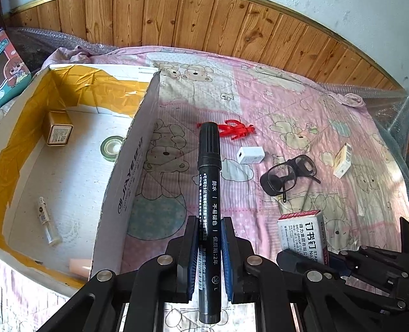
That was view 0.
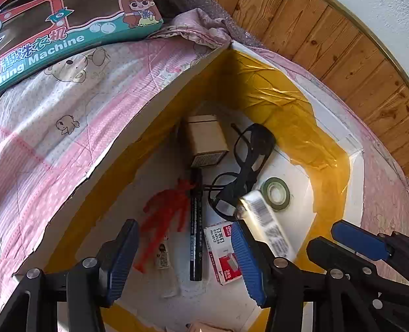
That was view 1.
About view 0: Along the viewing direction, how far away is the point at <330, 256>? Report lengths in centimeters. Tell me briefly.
12.1 cm.
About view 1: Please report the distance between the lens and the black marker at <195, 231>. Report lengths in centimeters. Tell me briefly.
The black marker at <195, 231> sits about 22.1 cm away.
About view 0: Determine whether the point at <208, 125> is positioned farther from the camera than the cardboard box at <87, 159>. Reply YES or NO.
NO.
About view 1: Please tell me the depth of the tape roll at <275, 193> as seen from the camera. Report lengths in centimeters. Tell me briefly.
Maybe 27.9 cm.
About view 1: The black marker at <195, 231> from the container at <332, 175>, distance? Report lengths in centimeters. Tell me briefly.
~21.2 cm
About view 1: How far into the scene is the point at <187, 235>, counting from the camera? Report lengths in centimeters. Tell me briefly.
The point at <187, 235> sits about 22.7 cm away.
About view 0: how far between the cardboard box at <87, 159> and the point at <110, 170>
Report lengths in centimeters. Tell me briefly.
5.3 cm or so.
